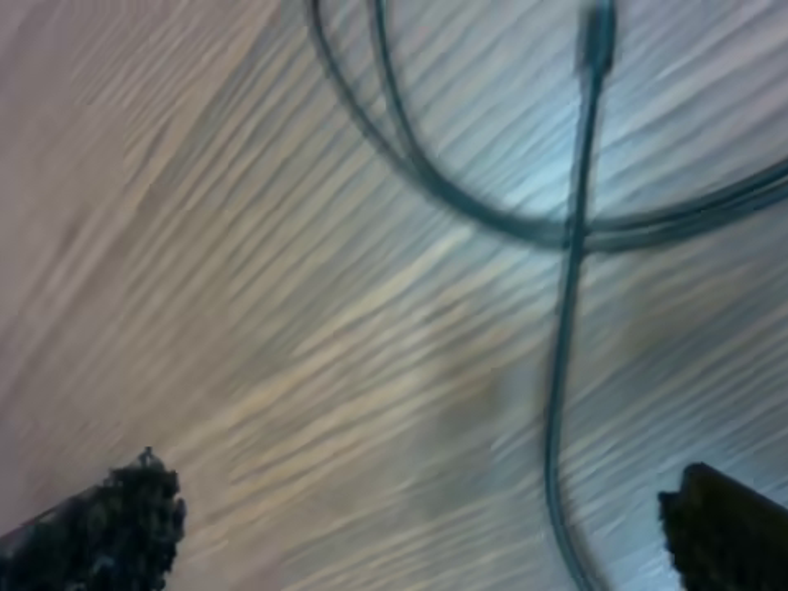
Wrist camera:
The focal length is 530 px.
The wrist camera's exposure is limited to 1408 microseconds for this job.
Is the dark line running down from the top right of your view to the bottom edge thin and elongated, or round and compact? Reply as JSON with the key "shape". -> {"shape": "thin and elongated"}
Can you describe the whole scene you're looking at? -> I'm looking at a brownish-grey surface with a streaky, wood-like grain, and the picture is rather blurry. Dark cables curve across the upper right, and one runs down to the bottom edge with a thicker piece near its top. Dark, rough-edged shapes, probably my gripper's fingertips, show in the two lower corners.
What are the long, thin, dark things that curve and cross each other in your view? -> Cables or cords
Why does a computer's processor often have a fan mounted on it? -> The fan carries away the heat the processor makes, so that it doesn't overheat or slow down.
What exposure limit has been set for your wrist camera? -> My wrist camera's exposure is limited to 1408 microseconds.
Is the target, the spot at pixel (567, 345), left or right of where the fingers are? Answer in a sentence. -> To center on the spot at pixel (567, 345), the arm must translate right.
